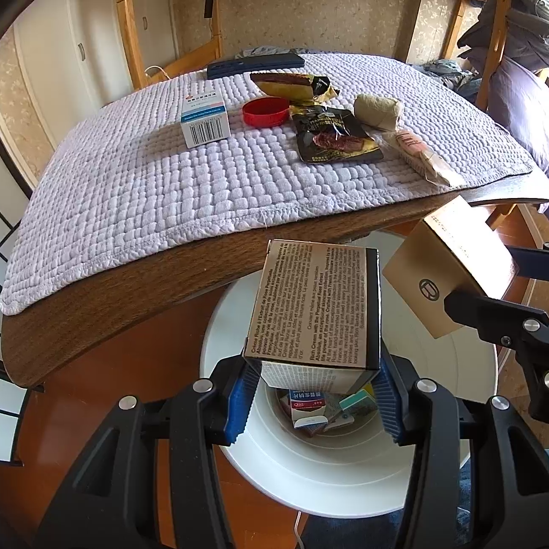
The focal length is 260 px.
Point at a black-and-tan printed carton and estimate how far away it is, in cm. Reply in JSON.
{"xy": [315, 311], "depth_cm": 9.0}
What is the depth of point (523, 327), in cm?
7.4
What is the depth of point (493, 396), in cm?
6.4
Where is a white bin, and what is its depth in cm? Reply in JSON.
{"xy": [349, 482], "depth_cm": 19.4}
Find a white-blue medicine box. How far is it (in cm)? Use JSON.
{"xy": [205, 116], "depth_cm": 17.2}
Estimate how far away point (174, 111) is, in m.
0.236
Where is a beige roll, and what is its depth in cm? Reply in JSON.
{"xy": [376, 112], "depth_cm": 20.1}
